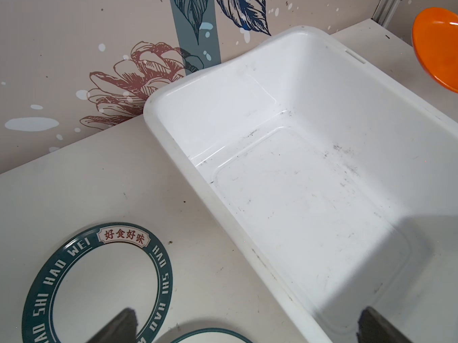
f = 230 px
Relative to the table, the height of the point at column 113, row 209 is 0 millimeters.
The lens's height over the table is 351 millimeters.
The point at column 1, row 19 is 179 millimeters above the table.
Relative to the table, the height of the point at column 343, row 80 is 118 millimeters.
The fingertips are 244 millimeters off the table.
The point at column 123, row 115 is 0 millimeters above the table.
